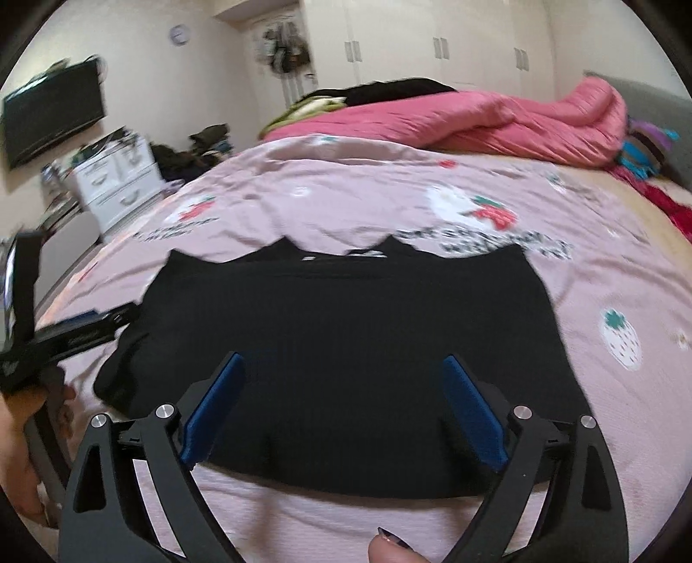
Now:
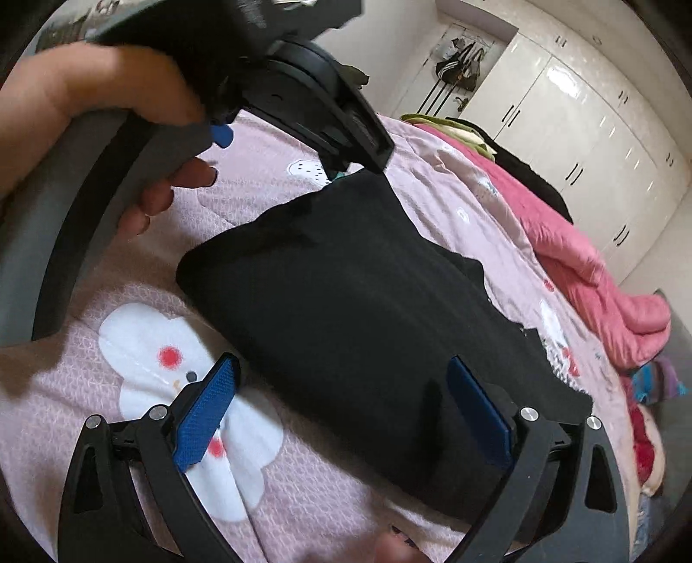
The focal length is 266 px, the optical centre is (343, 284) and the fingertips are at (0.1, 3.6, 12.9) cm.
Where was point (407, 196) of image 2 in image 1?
[227, 232]
